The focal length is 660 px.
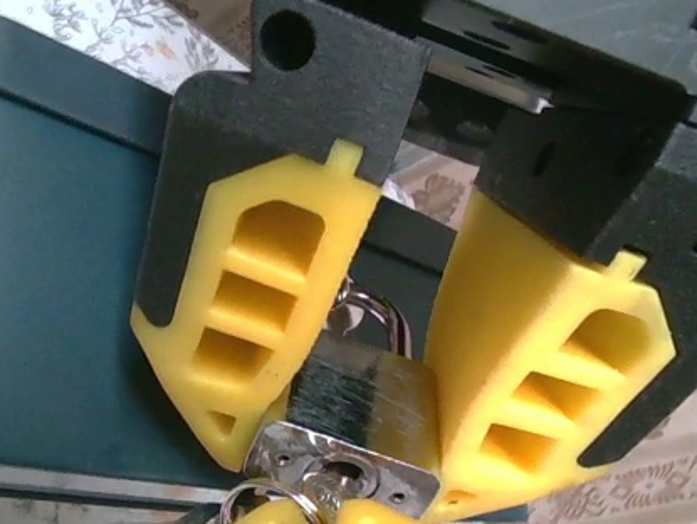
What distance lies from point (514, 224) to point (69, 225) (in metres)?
0.072

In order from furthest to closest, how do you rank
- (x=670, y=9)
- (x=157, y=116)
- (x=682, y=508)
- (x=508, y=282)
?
1. (x=682, y=508)
2. (x=157, y=116)
3. (x=508, y=282)
4. (x=670, y=9)

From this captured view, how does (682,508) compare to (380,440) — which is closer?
(380,440)

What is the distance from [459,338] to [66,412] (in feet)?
0.212

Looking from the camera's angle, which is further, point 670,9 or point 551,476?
point 551,476

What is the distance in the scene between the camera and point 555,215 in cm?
8.8

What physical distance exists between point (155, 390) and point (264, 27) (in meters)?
0.068

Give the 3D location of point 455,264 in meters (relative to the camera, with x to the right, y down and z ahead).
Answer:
(0.019, 0.001, 0.121)

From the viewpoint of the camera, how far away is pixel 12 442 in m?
0.095

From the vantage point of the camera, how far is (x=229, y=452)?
0.341 feet

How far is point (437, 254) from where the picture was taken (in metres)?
0.195

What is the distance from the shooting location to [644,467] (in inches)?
22.55

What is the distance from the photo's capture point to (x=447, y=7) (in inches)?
2.75

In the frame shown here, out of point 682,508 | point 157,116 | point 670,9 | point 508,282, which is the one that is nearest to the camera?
point 670,9

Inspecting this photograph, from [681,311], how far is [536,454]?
3.3 centimetres

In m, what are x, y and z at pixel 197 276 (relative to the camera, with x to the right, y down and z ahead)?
(-0.020, 0.002, 0.085)

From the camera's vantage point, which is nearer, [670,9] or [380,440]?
[670,9]

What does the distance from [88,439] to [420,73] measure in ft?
0.252

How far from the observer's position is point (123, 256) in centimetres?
11.3

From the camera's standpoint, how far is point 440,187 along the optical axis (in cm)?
78.3

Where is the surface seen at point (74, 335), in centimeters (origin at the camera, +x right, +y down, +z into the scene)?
(-4.5, 1.2, 10.5)

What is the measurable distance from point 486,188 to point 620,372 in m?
0.043

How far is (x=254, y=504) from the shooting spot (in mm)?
98
